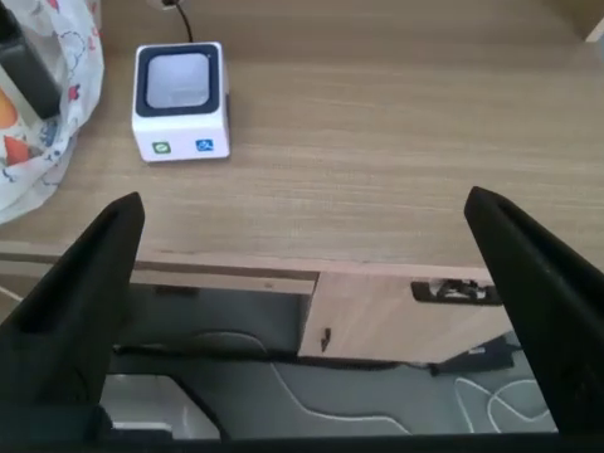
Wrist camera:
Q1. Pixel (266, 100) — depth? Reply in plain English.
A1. The camera sees pixel (266, 100) at a depth of 47.8cm.

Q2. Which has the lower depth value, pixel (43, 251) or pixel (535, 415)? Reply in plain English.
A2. Between pixel (43, 251) and pixel (535, 415), the one more in the foreground is pixel (43, 251).

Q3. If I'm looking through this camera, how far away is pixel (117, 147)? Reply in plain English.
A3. The estimated depth of pixel (117, 147) from the camera is 43.0cm.

